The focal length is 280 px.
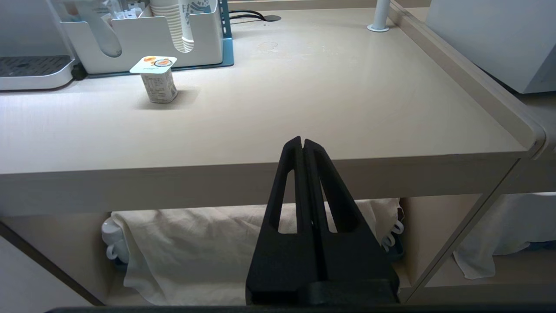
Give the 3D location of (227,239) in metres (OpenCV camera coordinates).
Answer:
(-0.126, 0.197, 0.708)

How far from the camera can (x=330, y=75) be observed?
0.557 metres

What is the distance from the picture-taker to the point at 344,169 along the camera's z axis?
0.395 metres

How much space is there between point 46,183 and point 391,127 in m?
0.504

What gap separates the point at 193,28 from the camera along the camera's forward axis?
1.763 feet

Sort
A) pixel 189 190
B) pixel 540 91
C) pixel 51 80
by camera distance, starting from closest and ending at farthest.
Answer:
1. pixel 189 190
2. pixel 540 91
3. pixel 51 80

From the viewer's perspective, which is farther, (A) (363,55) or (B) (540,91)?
(A) (363,55)

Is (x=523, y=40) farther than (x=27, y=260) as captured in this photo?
No

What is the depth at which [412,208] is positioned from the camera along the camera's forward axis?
71.2cm

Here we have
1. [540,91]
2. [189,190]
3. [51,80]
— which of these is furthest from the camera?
[51,80]

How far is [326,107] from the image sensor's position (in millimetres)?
477

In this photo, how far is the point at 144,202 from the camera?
0.433 metres

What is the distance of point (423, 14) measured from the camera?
76.2 centimetres

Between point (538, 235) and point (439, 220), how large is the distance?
0.374 meters

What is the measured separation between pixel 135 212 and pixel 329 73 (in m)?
0.564

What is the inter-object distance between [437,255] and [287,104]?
48.3cm

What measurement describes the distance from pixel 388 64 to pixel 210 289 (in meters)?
0.697

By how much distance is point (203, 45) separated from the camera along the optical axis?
56.3 cm

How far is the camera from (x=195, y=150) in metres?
0.401

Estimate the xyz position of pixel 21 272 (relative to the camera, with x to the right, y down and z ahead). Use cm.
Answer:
(-50.0, 21.9, 55.0)

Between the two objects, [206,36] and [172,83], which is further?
[206,36]

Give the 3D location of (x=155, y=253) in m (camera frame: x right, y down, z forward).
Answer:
(-0.313, 0.236, 0.720)

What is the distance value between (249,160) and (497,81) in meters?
0.483
